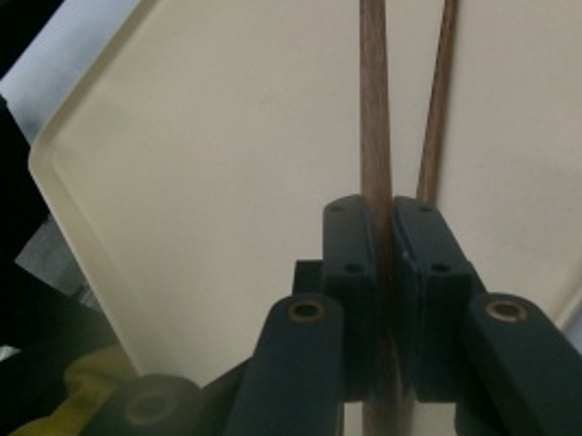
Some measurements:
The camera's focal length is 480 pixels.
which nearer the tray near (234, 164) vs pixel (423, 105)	Pixel (423, 105).
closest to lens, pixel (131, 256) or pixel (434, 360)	Pixel (434, 360).
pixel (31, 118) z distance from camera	468 mm.
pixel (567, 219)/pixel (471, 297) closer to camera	Pixel (471, 297).
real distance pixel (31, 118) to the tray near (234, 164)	311 mm.
